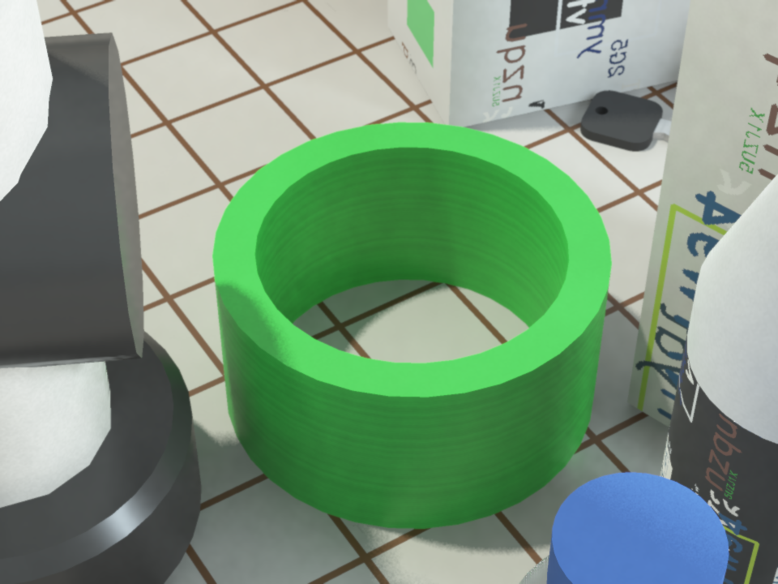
- Please identify which of the key @ (624, 121) and point (304, 244) is nearest the camera.
- point (304, 244)
- Please identify which of point (10, 349) and point (523, 505) is nearest the camera.
- point (10, 349)
- Please identify which of point (733, 407) and point (425, 140) is nearest the camera.
- point (733, 407)
- Please identify which of point (302, 289) and point (67, 383) is nearest the camera.
- point (67, 383)
- Distance, point (304, 244) to point (302, 289)?
- 1.6 centimetres
- Using depth, how far is point (733, 407) from point (67, 383)?
- 13.8 centimetres
